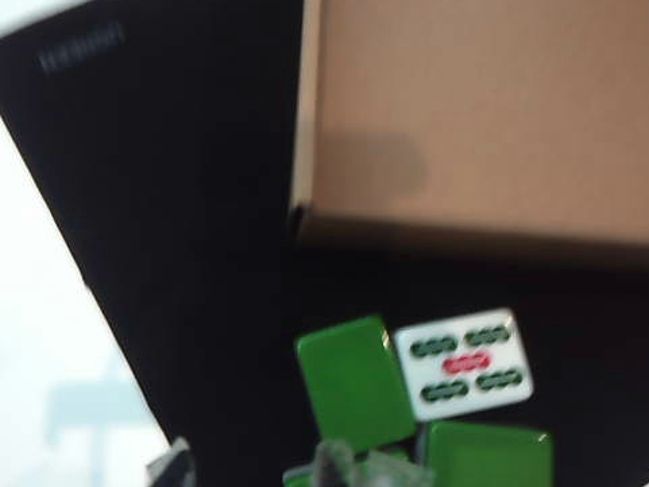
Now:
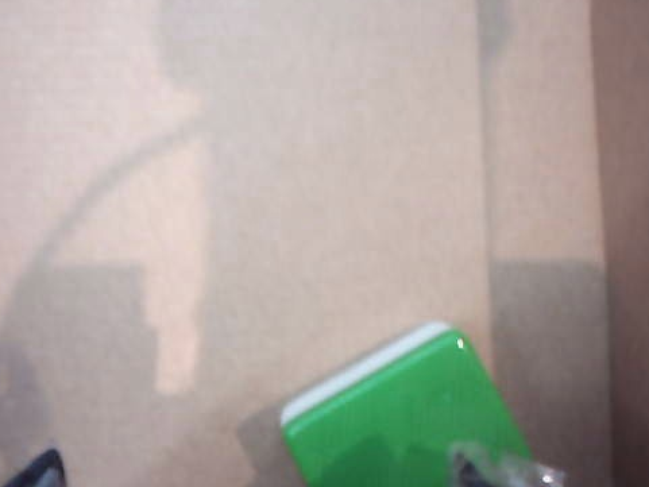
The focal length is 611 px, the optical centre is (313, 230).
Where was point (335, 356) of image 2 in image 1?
[586, 222]
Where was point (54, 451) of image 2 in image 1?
on the gripper
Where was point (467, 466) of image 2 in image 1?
on the gripper
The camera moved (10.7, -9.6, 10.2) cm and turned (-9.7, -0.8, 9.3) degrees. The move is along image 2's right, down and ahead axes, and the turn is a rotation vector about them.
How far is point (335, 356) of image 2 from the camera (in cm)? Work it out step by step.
Same point in image 1: (586, 222)
Lens distortion: small
With the camera's turn undone = (586, 222) rotated by (9.7, 0.8, -9.3) degrees = (589, 71)
Parallax in y = 71 - 356 = -285 px
Pixels from centre = 71 - 230 = -159 px
Depth = (focal length * move down - pixels from centre * move ahead) / parallax = (611 * (-9.6) - (-159) * 10.2) / (-285) = (-5865.6 - (-1621.8)) / (-285) = -4243.8 / (-285) = 14.9 cm
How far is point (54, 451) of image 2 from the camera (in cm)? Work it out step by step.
Same point in image 1: it moves with the camera, so can't triangulate
Depth ~ 9.2 cm
